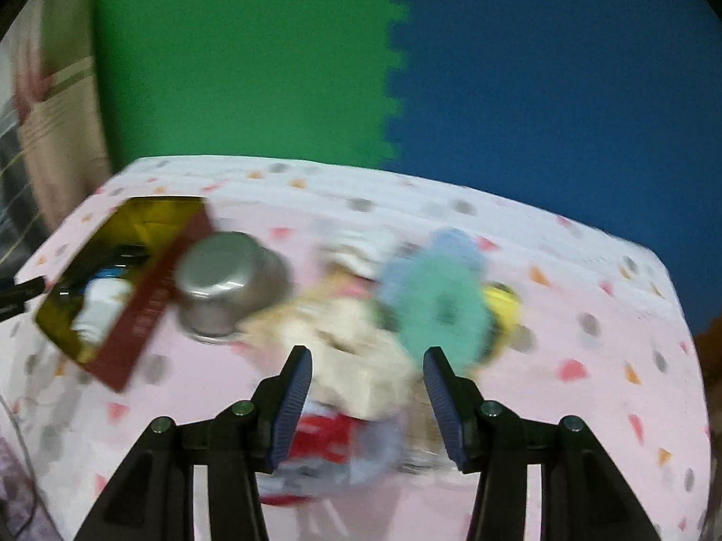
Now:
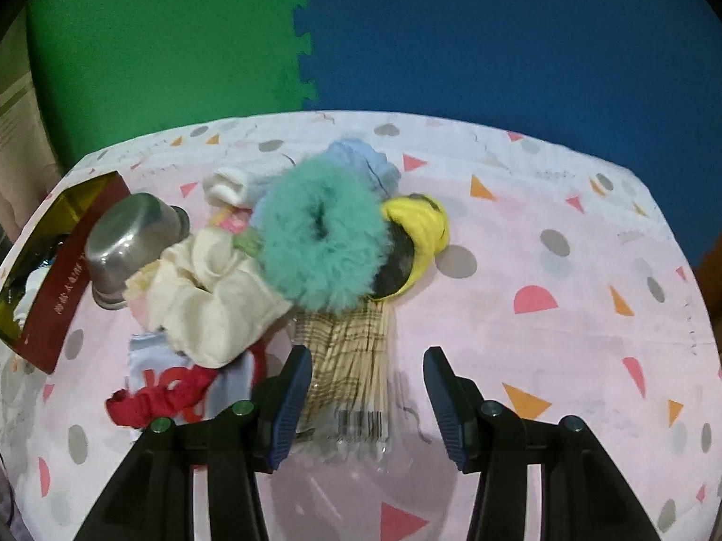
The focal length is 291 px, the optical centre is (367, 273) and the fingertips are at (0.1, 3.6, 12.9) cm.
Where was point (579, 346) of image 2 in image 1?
[599, 406]
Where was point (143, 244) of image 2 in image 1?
[253, 288]
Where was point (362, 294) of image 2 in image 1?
[465, 365]
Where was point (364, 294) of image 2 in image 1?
[466, 364]
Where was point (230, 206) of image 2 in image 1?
[352, 274]
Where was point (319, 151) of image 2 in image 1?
[416, 228]
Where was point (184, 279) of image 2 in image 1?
[321, 339]
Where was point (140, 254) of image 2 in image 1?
[249, 297]
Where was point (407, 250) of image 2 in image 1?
[493, 331]
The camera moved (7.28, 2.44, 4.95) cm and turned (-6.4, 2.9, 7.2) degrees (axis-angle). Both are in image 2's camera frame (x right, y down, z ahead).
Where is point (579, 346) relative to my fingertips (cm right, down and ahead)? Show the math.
Match in image 1: (599, 406)
Lens distortion: too large to triangulate
Estimated depth ≈ 16.0 cm
Right of the camera ≈ 15.0 cm
Down from the camera ≈ 5.2 cm
Offset = (right, down, depth) − fingertips = (15.0, 5.2, 16.0) − (0.1, 3.6, 12.9) = (14.9, 1.6, 3.1) cm
Between the fingers? no
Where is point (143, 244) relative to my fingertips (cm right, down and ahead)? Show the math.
Match in image 1: (253, 288)
Lens distortion: too large to triangulate
Estimated depth ≈ 18.4 cm
Right of the camera ≈ -18.3 cm
Down from the camera ≈ -2.4 cm
Offset = (right, down, depth) − fingertips = (-18.3, -2.4, 18.4) − (0.1, 3.6, 12.9) = (-18.4, -6.0, 5.5) cm
Between the fingers? no
